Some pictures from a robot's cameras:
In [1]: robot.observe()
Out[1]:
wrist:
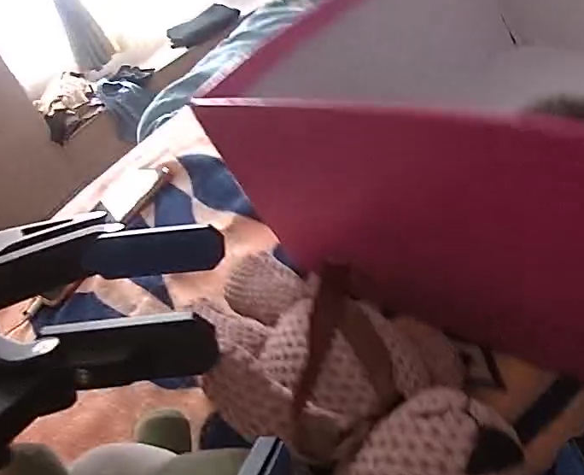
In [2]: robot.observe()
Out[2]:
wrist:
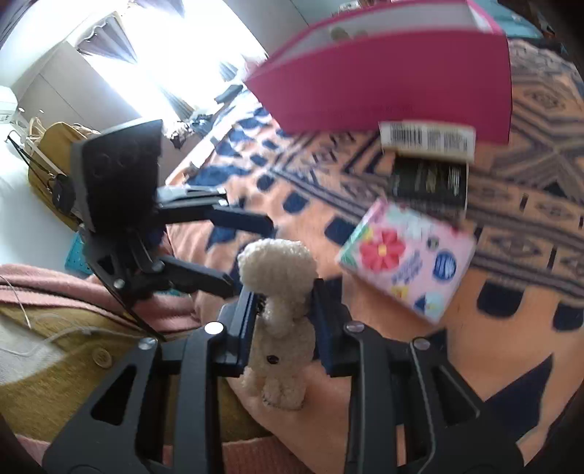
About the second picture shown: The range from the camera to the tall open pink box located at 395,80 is 136 millimeters.
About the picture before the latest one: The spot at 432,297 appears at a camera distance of 197 millimeters.
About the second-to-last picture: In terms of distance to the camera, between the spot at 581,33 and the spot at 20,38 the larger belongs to the spot at 20,38.
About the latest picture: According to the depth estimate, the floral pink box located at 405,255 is 105 millimeters from the camera.
